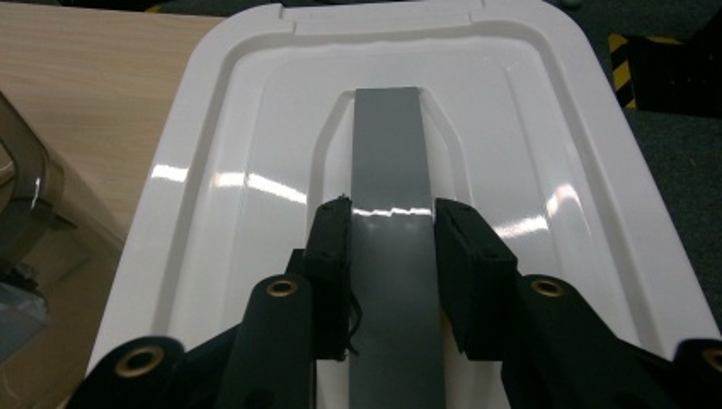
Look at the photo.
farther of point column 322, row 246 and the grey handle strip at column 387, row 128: The grey handle strip at column 387, row 128.
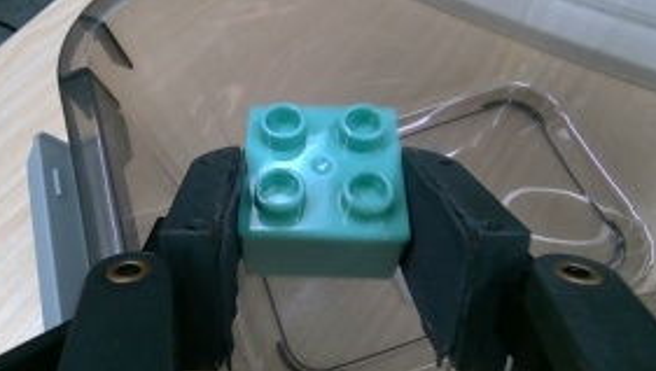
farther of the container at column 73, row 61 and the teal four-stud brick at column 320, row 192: The container.
